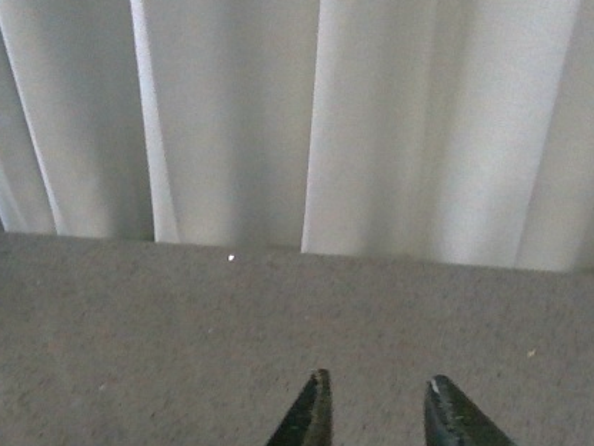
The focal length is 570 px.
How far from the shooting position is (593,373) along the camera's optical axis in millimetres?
420

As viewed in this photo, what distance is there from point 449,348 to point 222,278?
226 millimetres

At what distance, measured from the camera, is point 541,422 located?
380mm

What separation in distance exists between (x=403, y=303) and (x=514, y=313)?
9.8 cm

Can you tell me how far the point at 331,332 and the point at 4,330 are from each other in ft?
0.920

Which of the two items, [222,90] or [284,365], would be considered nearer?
[284,365]

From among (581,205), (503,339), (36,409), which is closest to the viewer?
(36,409)

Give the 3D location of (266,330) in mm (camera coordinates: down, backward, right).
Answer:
(92, -480, -26)

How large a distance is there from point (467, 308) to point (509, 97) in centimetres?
18.2

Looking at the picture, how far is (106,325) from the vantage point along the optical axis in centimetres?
49.4

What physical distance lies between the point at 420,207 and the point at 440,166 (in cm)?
4.8

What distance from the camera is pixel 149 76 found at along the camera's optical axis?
488 millimetres

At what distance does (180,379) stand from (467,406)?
378 millimetres

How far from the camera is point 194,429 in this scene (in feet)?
1.266

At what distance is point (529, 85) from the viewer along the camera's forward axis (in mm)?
451

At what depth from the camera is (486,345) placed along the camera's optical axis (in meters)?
0.455

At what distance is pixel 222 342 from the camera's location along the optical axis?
47.0 centimetres

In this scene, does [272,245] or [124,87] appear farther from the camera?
[272,245]

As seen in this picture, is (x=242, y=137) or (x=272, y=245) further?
(x=272, y=245)

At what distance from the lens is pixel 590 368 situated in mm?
427

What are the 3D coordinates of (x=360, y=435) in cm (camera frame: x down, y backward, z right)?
(14.4, -37.6, 4.3)

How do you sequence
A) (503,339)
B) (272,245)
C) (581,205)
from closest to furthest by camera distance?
(503,339) → (581,205) → (272,245)

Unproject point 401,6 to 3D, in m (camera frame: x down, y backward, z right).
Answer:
(-0.166, -0.451, 0.081)
